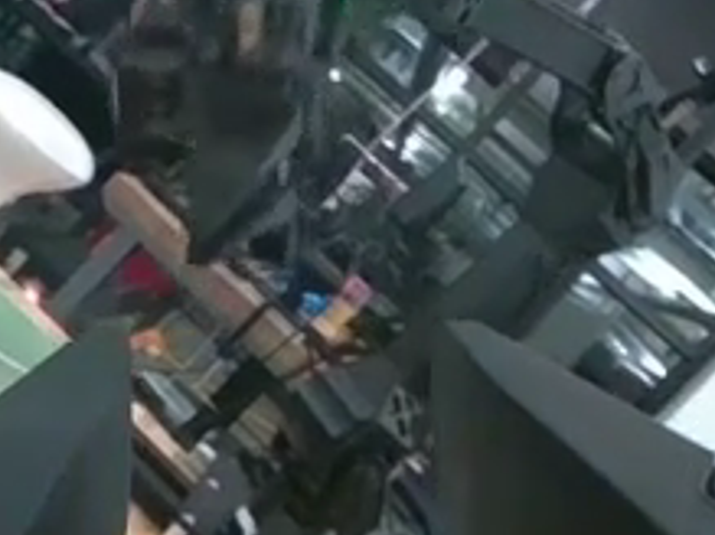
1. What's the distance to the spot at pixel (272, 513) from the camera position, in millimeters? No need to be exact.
about 753 millimeters
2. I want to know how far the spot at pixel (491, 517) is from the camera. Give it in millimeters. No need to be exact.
about 94 millimeters
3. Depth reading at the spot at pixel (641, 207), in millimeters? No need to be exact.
about 746 millimeters
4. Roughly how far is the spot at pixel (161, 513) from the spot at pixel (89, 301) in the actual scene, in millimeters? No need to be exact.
about 1675 millimeters
